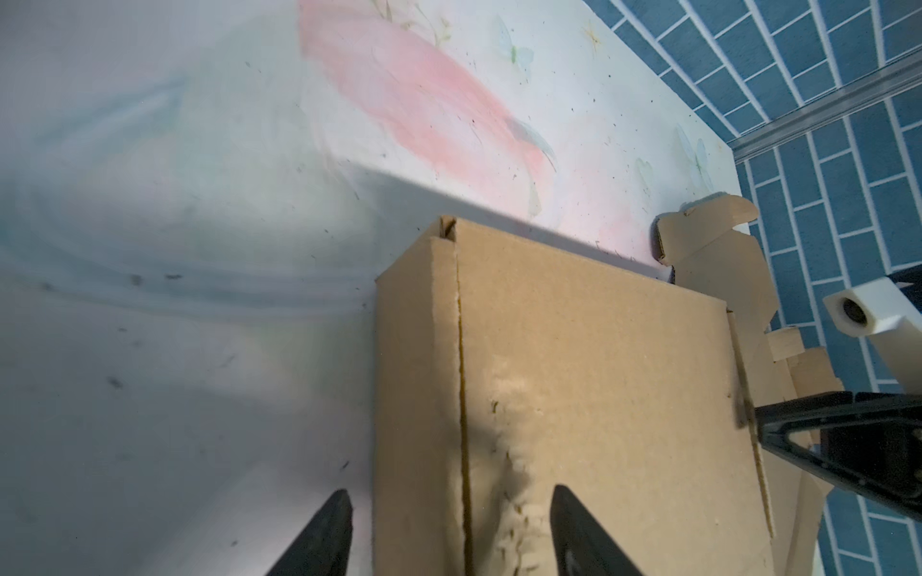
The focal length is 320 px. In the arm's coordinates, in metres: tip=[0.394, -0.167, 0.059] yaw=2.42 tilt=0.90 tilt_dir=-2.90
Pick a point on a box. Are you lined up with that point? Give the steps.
Box: at (574, 349)
Where the gripper would land if lowered straight down: (437, 498)
Gap right in the image ≈ 0.070 m
Gap up in the image ≈ 0.047 m
Image right, in the arm's axes = (cos(yaw), sin(yaw)) = (cos(2.42), sin(2.42)) = (-0.751, 0.661)
Image up, in the arm's axes = (-sin(yaw), cos(yaw)) = (-0.661, -0.751)
Move = gap right × image right + gap up × image up = 0.070 × (-0.751, 0.661) + 0.047 × (-0.661, -0.751) = (-0.084, 0.011) m
Goal = tip + move = (0.394, -0.167) + (-0.084, 0.011) = (0.310, -0.156) m
Length of the move = √((-0.084)² + 0.011²) = 0.085 m
Lined up (within 0.02 m)? 0.085 ≥ 0.02, so no
